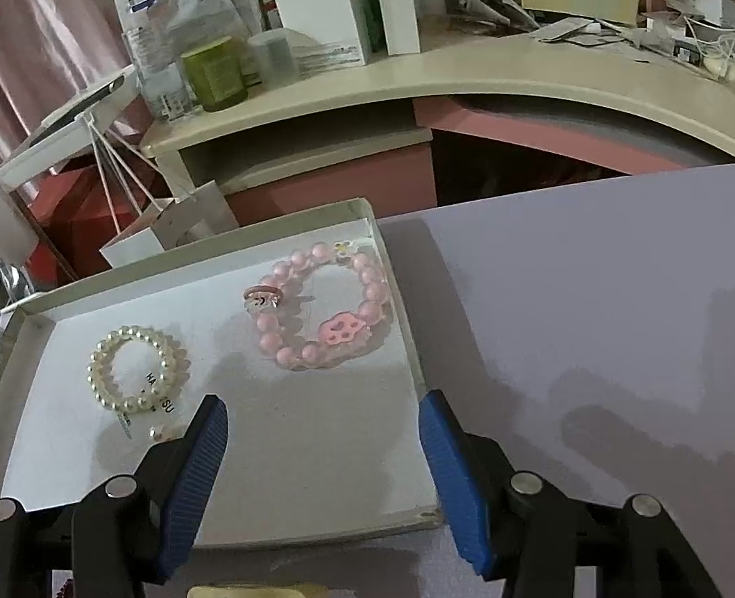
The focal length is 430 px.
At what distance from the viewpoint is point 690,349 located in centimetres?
17.5

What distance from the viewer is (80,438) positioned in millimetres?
205

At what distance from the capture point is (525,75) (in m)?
0.461

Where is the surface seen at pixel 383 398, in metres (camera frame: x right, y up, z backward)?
(0.008, -0.046, -0.196)

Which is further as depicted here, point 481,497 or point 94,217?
point 94,217

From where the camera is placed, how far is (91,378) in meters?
0.227

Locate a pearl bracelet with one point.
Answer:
(137, 367)

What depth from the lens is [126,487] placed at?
69 millimetres

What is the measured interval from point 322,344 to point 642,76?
1.806 feet

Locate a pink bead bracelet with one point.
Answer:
[325, 315]

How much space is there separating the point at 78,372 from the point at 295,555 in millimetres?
197

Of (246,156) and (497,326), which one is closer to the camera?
(497,326)

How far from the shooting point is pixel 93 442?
7.94 inches

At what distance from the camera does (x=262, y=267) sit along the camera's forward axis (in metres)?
0.269

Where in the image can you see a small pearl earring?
(159, 433)

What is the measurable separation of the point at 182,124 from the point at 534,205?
48.9 cm

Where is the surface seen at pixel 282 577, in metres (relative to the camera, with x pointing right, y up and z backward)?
(-0.032, -0.114, -0.146)

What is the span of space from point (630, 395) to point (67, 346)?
0.355 metres

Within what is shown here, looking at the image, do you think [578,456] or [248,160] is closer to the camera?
[578,456]

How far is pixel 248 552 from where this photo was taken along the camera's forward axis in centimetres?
15.4

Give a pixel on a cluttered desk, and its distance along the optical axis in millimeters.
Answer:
(463, 72), 490 millimeters
